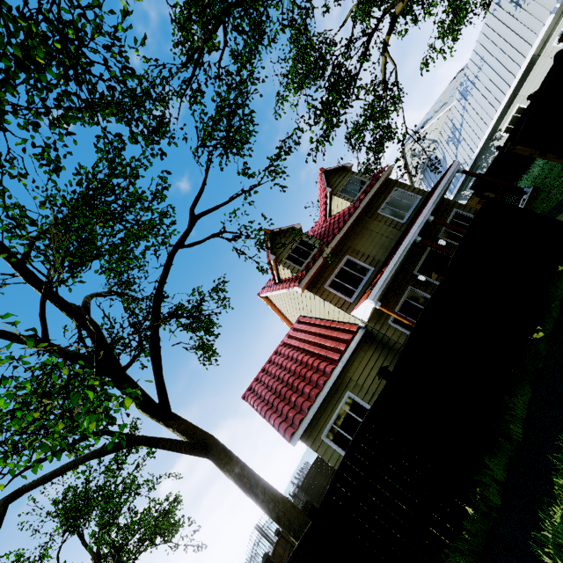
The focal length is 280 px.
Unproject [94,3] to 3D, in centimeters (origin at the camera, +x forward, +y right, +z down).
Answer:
(642, -426, -633)

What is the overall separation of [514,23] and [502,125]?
5.30 m

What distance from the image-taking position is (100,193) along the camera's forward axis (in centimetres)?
1130

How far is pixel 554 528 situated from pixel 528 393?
8.62 feet

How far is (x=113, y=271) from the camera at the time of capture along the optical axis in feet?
27.2

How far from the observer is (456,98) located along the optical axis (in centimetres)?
2145

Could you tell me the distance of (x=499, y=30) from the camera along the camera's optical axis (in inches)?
662

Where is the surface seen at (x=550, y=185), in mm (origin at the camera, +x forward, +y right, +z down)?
(10156, 9696, -3475)

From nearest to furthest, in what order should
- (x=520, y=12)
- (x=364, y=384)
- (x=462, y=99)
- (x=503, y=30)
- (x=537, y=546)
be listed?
1. (x=537, y=546)
2. (x=364, y=384)
3. (x=520, y=12)
4. (x=503, y=30)
5. (x=462, y=99)

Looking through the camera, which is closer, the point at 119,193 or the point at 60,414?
the point at 60,414

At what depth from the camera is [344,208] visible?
1520 centimetres

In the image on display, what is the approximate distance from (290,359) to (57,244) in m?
10.1

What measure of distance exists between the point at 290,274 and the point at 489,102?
59.5 feet

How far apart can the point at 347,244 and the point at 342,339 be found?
14.6ft

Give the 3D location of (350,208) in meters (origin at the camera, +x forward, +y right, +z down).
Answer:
(14.43, 3.54, -3.77)

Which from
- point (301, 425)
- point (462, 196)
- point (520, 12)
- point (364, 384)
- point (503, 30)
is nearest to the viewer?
point (301, 425)

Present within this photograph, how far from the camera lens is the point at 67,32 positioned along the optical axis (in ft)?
21.8

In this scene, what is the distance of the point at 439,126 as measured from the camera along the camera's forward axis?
23.9 meters

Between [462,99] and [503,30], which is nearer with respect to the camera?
[503,30]

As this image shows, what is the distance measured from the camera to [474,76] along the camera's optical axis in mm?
19266

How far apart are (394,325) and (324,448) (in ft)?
17.5

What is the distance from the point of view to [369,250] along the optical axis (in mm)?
13070
